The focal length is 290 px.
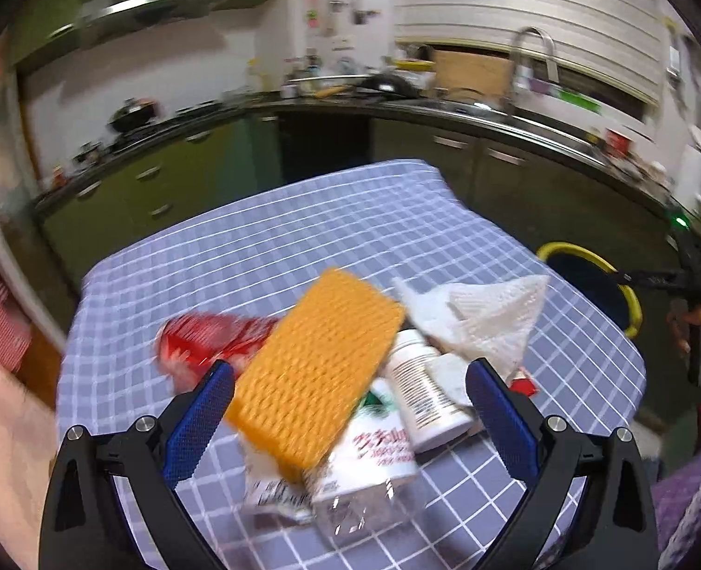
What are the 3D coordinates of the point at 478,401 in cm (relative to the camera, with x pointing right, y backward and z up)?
(4.9, -9.5, -4.4)

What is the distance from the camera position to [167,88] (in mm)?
1246

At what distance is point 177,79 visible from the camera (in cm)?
125.8

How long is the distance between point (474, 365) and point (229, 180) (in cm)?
167.5

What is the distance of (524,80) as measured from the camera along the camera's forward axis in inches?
33.14

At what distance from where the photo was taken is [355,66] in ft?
4.275

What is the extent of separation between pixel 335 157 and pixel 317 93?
365 mm

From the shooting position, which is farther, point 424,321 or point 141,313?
point 141,313

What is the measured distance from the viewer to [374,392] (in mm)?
163

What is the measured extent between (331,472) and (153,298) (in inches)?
12.13

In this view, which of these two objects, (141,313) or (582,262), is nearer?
(141,313)

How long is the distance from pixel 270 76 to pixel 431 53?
46.38 inches

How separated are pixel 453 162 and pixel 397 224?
22.51 inches

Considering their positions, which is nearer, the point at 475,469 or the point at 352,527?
the point at 352,527

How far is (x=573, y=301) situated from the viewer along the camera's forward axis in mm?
275

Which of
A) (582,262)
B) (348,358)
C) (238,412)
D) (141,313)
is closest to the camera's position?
(238,412)

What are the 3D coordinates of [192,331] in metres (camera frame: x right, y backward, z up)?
(-0.121, -0.193, -0.035)

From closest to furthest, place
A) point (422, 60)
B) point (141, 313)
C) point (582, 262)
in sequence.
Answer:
point (141, 313), point (582, 262), point (422, 60)

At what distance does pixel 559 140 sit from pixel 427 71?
0.769 meters

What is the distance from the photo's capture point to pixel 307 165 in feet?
4.207

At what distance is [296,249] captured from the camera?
0.362 metres

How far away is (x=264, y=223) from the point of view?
1.352 ft

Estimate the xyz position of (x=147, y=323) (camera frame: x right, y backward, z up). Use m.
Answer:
(-0.237, -0.272, -0.046)
